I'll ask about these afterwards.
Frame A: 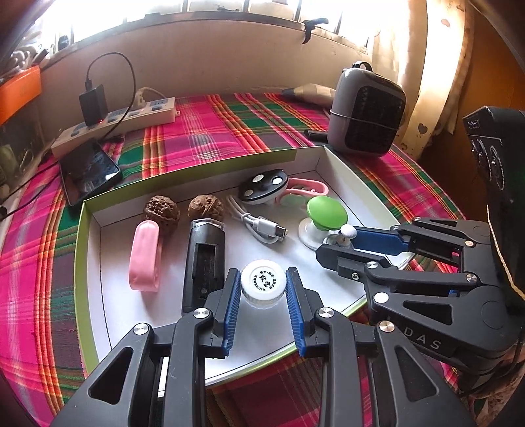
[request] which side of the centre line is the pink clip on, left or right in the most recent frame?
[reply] left
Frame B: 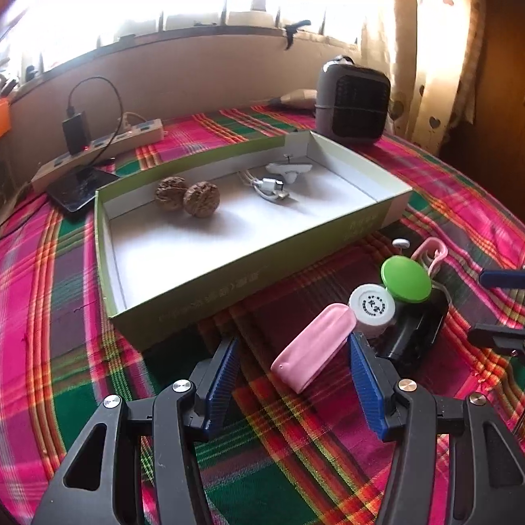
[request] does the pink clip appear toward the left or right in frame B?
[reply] right
